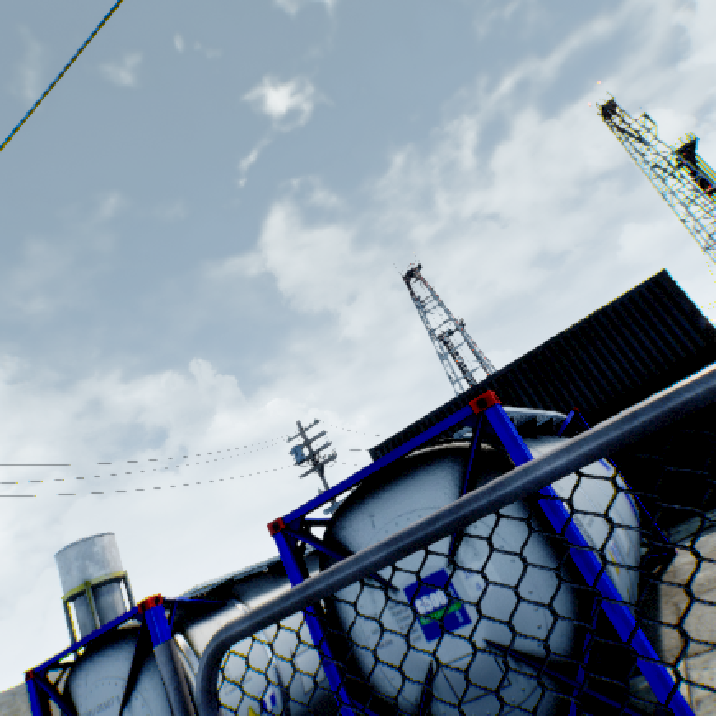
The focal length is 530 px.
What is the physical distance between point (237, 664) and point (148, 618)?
1521mm

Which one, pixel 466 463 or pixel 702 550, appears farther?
pixel 702 550

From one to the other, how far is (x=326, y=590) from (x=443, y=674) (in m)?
4.24

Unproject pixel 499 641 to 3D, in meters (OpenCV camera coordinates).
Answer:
(1.23, 2.48, 4.80)

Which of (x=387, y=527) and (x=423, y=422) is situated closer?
(x=387, y=527)

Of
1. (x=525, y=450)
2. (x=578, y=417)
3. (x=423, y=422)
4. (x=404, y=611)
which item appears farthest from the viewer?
(x=423, y=422)

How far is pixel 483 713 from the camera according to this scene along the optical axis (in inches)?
192

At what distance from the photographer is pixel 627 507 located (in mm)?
8733

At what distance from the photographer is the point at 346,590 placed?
18.6ft

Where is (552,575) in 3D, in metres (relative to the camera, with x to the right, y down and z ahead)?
(1.68, 1.89, 4.77)

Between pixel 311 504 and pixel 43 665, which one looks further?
pixel 43 665

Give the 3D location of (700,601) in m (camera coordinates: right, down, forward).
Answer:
(0.69, 0.49, 1.13)

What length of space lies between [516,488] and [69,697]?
8942 millimetres

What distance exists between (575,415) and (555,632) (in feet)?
22.5

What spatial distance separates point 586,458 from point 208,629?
777 cm

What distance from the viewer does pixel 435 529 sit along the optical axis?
136 cm

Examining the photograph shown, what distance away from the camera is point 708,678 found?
16.8ft

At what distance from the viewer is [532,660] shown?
4672mm

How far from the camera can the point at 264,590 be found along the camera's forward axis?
29.6 ft

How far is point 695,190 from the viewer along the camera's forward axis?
2412 inches

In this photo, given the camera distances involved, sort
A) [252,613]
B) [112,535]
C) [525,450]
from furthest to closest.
[112,535] → [525,450] → [252,613]

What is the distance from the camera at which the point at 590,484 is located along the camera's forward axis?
6.98 metres

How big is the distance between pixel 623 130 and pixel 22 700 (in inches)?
2827
